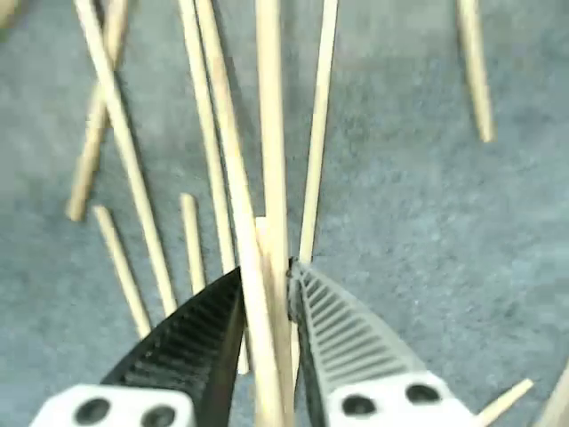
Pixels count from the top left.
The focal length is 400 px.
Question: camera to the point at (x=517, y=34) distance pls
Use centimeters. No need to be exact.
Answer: Somewhere near 14 cm.

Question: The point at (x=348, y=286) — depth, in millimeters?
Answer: It's about 177 mm away.

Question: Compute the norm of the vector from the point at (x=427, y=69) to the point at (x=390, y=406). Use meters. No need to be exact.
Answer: ~0.12 m

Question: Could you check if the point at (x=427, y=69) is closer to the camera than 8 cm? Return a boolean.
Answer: false

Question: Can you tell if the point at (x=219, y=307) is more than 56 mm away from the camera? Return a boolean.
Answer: true

